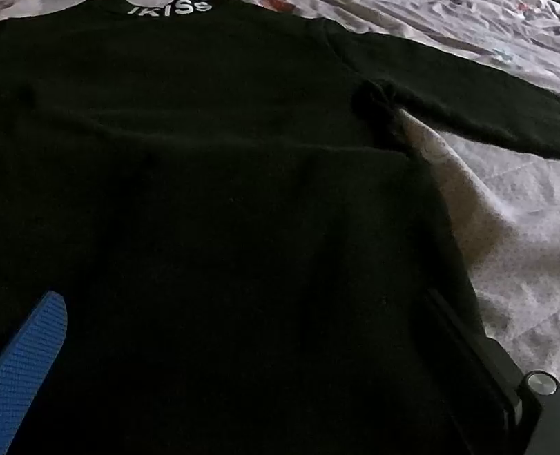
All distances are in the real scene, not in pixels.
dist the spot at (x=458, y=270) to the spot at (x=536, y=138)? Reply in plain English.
The vector from the spot at (x=458, y=270) to the spot at (x=536, y=138) has a length of 18.2 centimetres.
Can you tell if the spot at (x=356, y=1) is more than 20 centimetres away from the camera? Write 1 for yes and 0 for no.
1
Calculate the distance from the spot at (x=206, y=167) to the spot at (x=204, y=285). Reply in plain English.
The Euclidean distance from the spot at (x=206, y=167) to the spot at (x=204, y=285) measures 7.7 centimetres.
